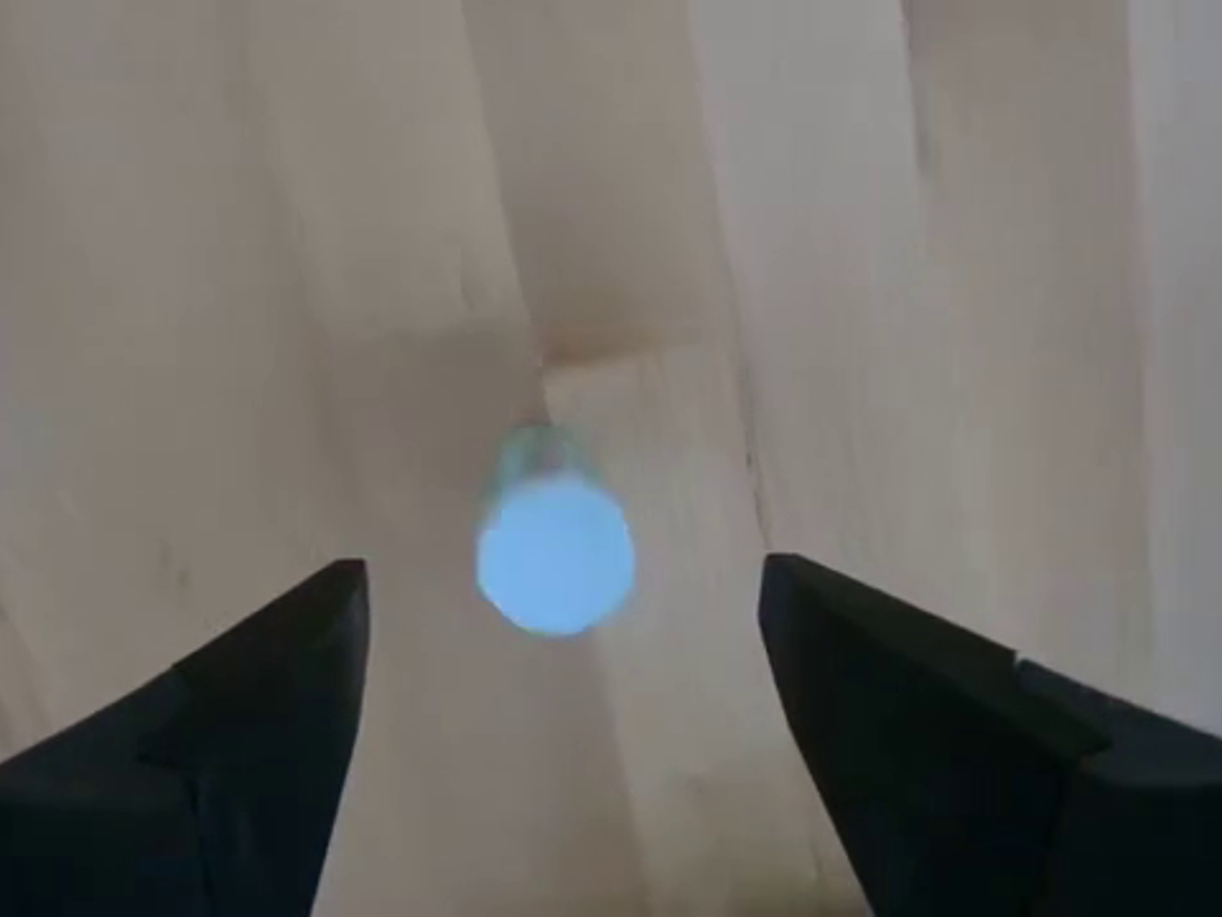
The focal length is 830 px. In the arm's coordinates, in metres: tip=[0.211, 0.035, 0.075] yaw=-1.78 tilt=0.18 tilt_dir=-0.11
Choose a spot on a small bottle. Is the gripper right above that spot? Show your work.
Small bottle: at (553, 554)
Going straight down, the gripper lands at: (570, 544)
Gap right in the picture: about -0.003 m
Gap up in the picture: about -0.002 m
Picture right, in the arm's axes = (cos(yaw), sin(yaw)) = (cos(-1.78), sin(-1.78)) = (-0.208, -0.978)
Picture up, in the arm's axes = (-sin(yaw), cos(yaw)) = (0.978, -0.208)
Move = gap right * picture right + gap up * picture up = -0.003 * (-0.208, -0.978) + (-0.002) * (0.978, -0.208) = (-0.001, 0.003) m
Goal = tip + move = (0.211, 0.035) + (-0.001, 0.003) = (0.210, 0.038) m
Distance to move = sqrt((-0.001)^2 + 0.003^2) = 0.003 m
Lined up (within 0.02 m)? 0.003 < 0.02, so yes
